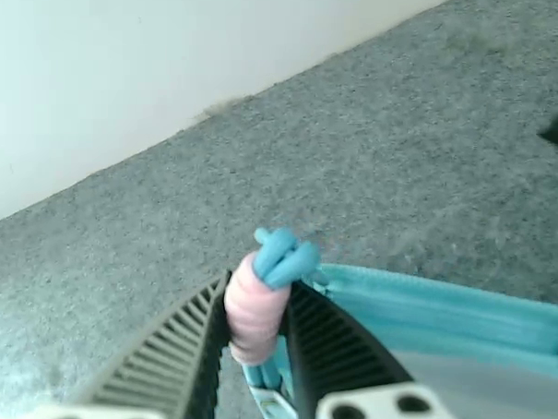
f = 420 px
- Estimate the true distance between the blue knot at pixel 282,256 and the spot at 432,87.
- Roughly 36.2 centimeters.
- How far is the pink tag at pixel 255,317 from the white wall at pixel 128,59?
- Roughly 37.6 centimeters.
- From where this photo was taken, how far away is the spot at 107,63?
- Roughly 39.8 centimeters.
- Camera distance of the spot at 341,96?
- Roughly 43.2 centimeters.
